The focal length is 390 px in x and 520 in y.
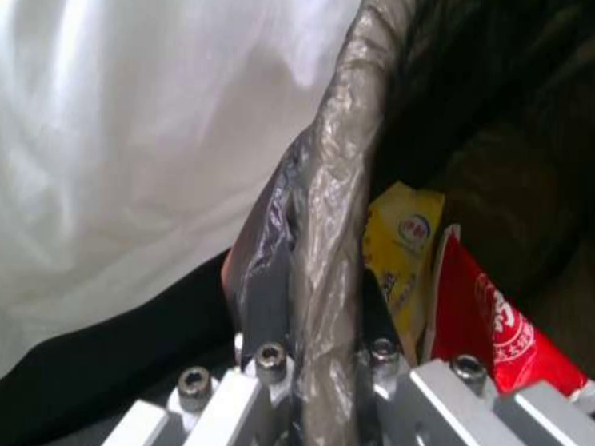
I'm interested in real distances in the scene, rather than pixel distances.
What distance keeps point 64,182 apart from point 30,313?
0.08 m

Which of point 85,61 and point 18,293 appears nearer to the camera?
point 85,61

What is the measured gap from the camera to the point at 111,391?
0.32 meters

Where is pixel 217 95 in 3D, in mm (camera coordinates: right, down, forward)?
(-38, -46, 189)

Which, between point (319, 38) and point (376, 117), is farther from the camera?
point (319, 38)

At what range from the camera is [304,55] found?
0.656ft

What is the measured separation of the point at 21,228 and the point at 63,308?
0.199 feet

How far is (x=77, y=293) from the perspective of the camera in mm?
213

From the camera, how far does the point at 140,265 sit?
0.23m

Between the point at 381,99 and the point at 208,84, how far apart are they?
9.9 cm

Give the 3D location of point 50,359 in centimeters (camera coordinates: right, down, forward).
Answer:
(-17.8, 7.4, 26.7)

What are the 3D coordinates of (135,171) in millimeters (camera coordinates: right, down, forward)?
(-78, -19, 186)

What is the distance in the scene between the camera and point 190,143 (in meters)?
0.20

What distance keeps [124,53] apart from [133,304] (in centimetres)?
13.4

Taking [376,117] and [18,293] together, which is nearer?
[376,117]

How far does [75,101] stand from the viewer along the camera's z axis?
0.514 ft

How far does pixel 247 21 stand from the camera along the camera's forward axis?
181 millimetres

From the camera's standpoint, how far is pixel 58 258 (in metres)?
0.19

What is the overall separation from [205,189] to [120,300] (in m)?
0.08

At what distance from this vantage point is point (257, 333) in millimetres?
111

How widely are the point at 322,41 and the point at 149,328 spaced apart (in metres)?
0.21

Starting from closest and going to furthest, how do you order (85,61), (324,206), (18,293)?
(324,206) → (85,61) → (18,293)

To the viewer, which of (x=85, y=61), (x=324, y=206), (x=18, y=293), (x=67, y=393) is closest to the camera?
(x=324, y=206)
